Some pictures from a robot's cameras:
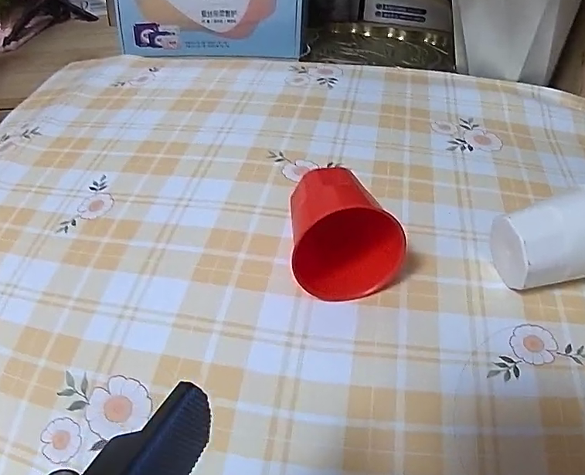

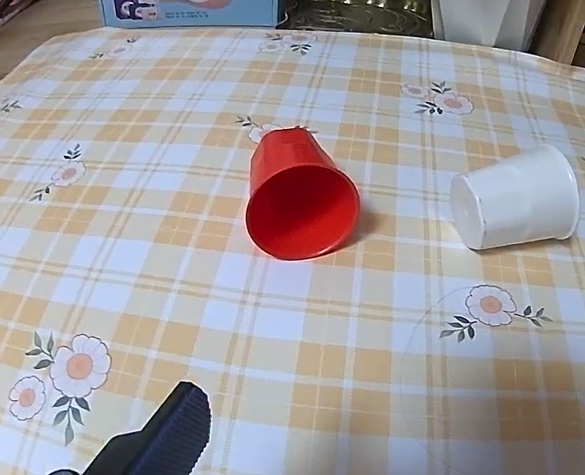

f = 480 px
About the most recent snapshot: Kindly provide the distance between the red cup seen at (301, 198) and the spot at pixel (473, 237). 11.1 cm
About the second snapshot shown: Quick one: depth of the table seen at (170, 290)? 27.6 cm
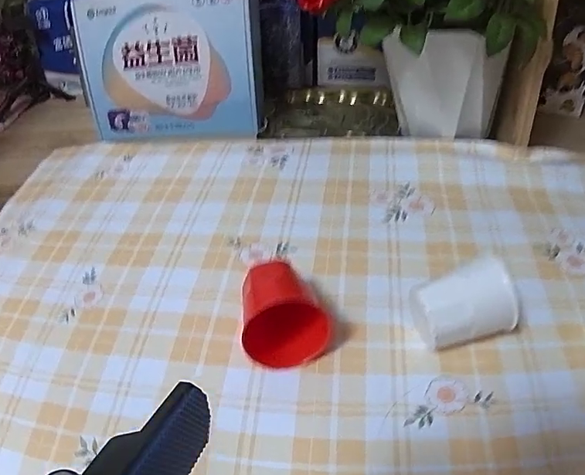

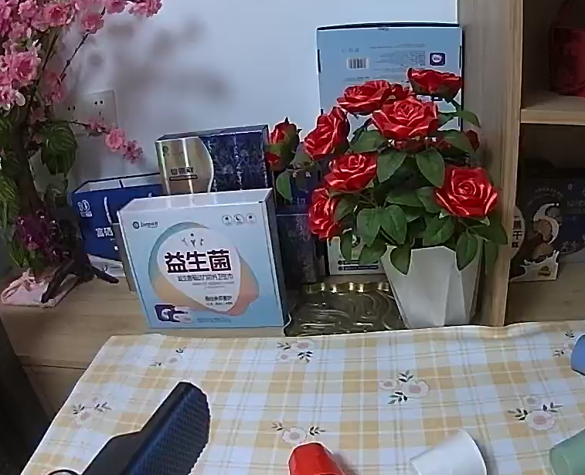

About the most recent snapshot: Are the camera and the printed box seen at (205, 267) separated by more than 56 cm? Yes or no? yes
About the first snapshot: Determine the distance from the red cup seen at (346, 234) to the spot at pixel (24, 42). 82.4 cm
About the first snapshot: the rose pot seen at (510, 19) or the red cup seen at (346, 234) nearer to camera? the red cup
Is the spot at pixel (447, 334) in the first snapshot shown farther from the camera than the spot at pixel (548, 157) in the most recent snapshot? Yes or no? no
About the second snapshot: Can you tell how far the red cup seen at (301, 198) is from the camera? 30.7 cm
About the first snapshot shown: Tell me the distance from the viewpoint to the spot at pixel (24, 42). 76.4 cm
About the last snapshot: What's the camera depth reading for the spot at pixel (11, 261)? 118.6 cm
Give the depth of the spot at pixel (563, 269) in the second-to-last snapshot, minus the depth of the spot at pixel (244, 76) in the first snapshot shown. -10.9 cm
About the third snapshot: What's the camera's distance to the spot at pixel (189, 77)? 64.6 cm
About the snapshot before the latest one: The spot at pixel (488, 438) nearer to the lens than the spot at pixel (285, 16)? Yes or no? yes
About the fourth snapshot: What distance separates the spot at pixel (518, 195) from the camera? 80.1 cm
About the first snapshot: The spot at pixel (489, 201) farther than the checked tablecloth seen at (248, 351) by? 8.9 cm
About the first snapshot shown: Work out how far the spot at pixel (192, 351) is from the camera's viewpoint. 26.0 cm
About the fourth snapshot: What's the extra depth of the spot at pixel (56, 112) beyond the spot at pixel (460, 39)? 21.9 cm
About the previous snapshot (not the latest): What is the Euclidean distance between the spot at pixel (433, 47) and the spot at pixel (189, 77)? 34.3 cm
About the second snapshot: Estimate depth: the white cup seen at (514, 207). 25.6 cm
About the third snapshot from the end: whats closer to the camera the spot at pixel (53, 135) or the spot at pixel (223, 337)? the spot at pixel (223, 337)
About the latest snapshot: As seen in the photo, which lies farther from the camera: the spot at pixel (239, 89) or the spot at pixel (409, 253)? the spot at pixel (239, 89)
